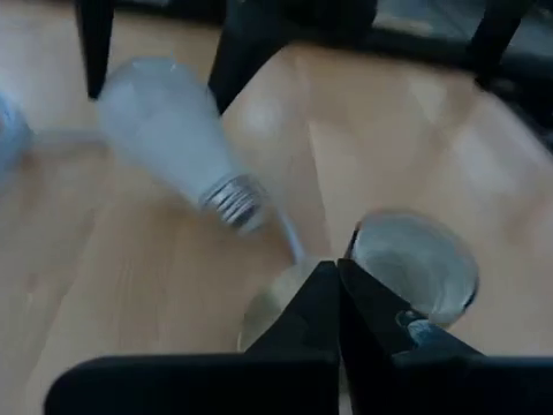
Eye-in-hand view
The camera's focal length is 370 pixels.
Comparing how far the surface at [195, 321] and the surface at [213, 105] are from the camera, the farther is the surface at [213, 105].
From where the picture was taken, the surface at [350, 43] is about 44.9 centimetres away.
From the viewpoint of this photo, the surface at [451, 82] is 43.9 centimetres away.
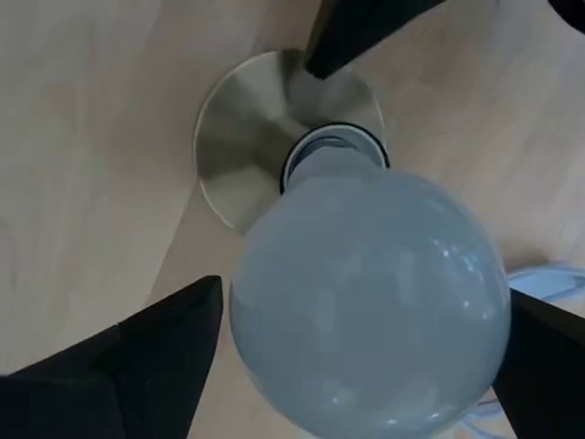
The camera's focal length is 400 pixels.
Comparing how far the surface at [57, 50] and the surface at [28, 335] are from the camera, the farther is the surface at [28, 335].
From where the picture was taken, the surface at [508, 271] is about 27.1 centimetres away.
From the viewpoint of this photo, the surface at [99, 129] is 18.7 centimetres away.
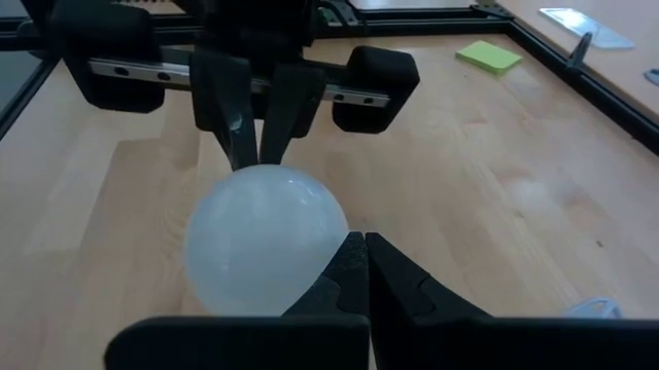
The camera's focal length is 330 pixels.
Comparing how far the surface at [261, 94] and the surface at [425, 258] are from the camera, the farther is the surface at [425, 258].
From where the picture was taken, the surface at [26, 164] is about 33.0 centimetres away.
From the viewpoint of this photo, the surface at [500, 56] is 53.1 centimetres away.
